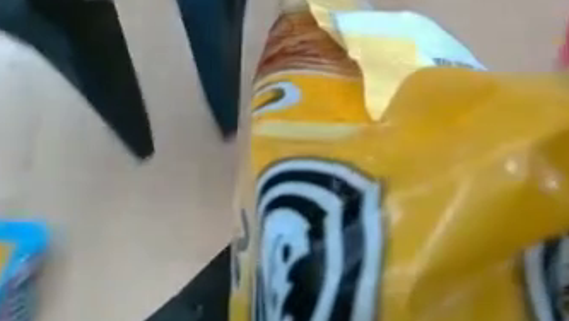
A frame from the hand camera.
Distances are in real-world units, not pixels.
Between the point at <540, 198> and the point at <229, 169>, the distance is 20cm.
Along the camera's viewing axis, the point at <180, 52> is 28cm out.
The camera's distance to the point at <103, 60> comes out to 21cm.
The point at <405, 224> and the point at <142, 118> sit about 18cm from each other.
